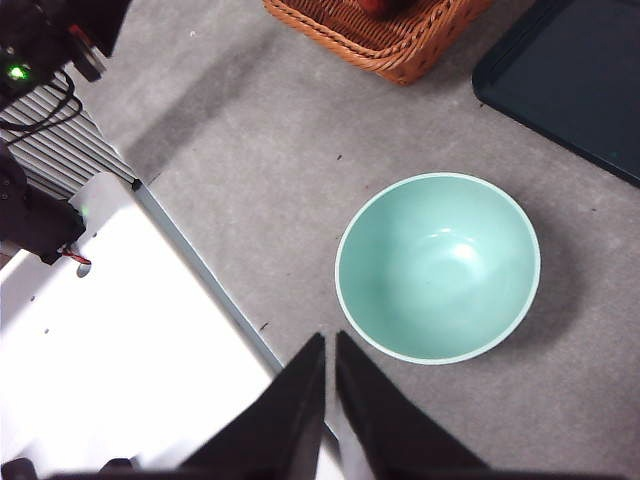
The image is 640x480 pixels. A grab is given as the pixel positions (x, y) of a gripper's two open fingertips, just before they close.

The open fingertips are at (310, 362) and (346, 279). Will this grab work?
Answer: No

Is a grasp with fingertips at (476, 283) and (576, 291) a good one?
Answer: Yes

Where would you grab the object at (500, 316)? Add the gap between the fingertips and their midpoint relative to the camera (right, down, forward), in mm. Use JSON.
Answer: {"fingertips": [[352, 349], [401, 303]], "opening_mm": 45, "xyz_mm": [33, 59, 303]}

